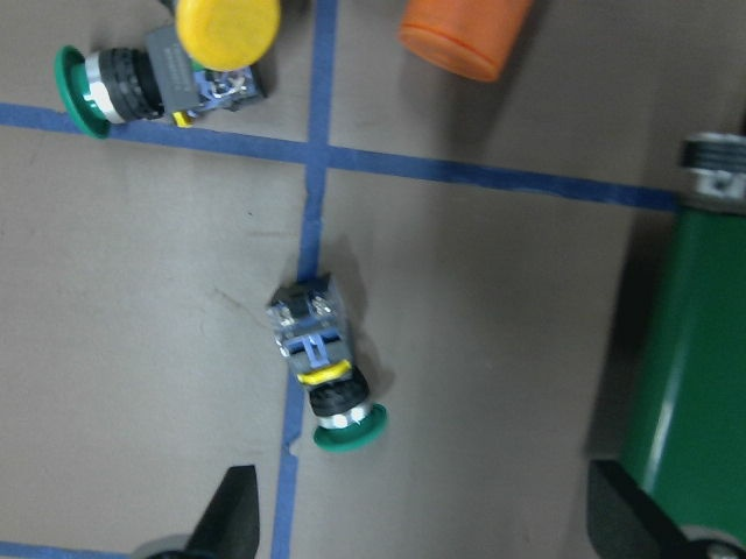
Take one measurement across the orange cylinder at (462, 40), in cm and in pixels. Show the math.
Physical span ≈ 4.7 cm
Edges: (400, 40), (515, 40)
Span in pixels = 515 − 400 = 115 px
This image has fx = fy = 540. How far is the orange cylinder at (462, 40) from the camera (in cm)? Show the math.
Depth = focal length × physical span ÷ span in pixels = 540 × 4.7 ÷ 115 = 22.1 cm
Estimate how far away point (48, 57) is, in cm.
24.1
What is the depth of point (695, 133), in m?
0.256
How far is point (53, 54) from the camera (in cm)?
24.1
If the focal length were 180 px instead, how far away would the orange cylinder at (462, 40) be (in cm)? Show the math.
Depth = focal length × physical span ÷ span in pixels = 180 × 4.7 ÷ 115 = 7.4 cm
